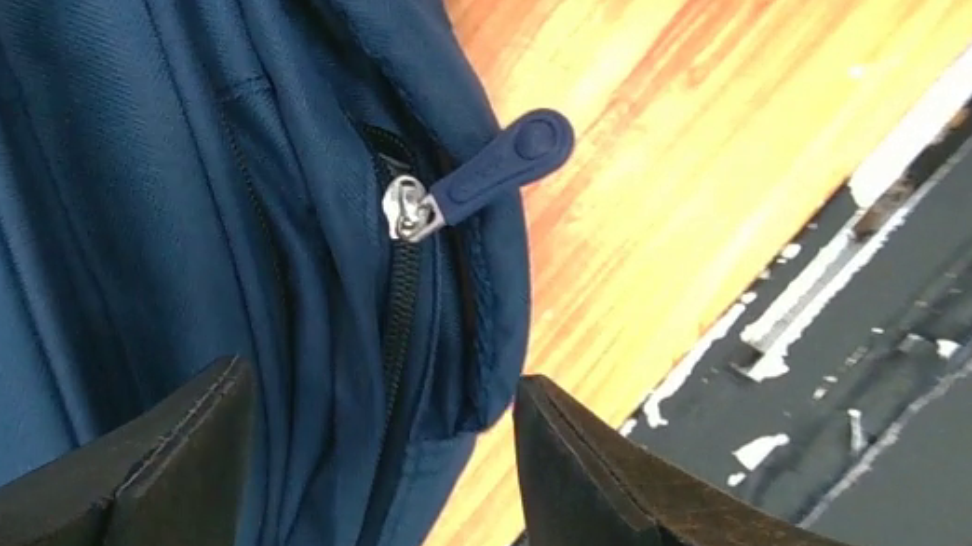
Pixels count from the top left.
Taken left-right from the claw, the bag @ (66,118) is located 61 mm left.
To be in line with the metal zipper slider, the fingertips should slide 28 mm right.
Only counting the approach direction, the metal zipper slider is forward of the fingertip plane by 43 mm.
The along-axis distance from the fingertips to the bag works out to 39 mm.
